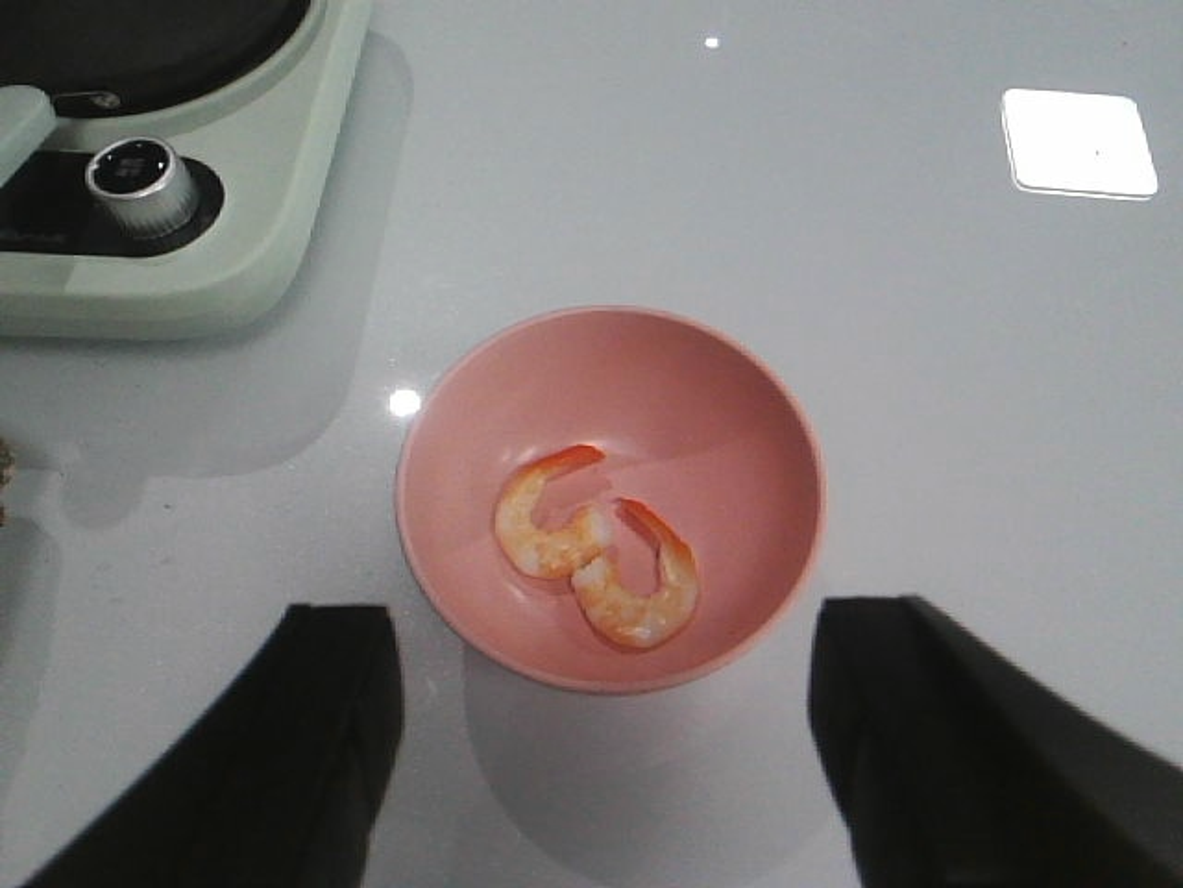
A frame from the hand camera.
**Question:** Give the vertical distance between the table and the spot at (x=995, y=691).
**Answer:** 22.8cm

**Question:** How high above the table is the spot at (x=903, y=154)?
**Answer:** 0.0cm

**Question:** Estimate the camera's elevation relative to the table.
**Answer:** 31.6cm

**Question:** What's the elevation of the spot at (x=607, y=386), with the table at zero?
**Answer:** 3.1cm

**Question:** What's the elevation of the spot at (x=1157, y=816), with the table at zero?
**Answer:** 24.0cm

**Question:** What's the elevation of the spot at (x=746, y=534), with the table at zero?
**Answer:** 2.5cm

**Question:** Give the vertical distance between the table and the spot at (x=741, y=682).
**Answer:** 0.0cm

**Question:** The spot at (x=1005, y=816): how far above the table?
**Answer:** 23.0cm

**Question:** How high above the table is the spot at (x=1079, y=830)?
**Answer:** 23.8cm

